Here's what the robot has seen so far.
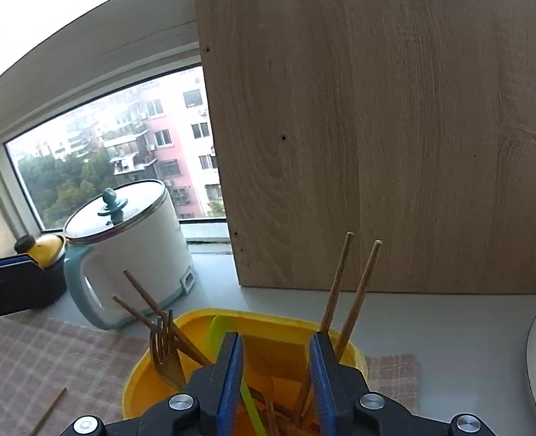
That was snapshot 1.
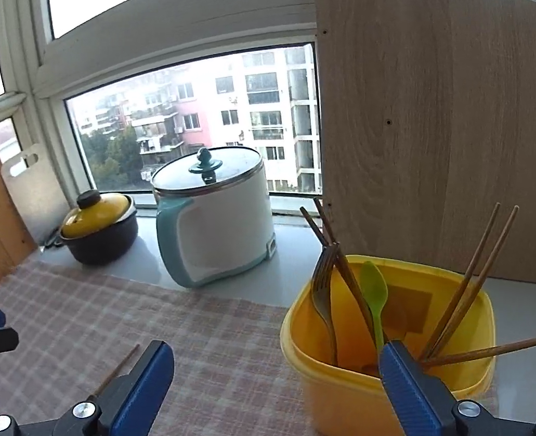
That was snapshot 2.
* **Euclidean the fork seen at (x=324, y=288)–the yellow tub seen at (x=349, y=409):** 9.4 cm.
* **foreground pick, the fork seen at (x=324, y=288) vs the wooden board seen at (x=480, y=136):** The fork.
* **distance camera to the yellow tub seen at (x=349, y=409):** 18.3 cm.
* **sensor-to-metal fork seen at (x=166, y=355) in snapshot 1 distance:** 19.8 cm.
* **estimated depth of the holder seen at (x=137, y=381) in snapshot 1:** 18.1 cm.
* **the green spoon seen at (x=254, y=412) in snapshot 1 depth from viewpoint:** 20.7 cm.
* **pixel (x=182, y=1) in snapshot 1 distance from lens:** 34.4 cm.
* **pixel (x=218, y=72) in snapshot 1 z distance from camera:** 35.5 cm.
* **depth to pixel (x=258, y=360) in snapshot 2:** 33.4 cm.
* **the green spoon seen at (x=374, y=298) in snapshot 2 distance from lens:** 24.2 cm.
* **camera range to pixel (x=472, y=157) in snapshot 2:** 35.1 cm.
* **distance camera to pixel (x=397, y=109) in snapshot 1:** 31.5 cm.
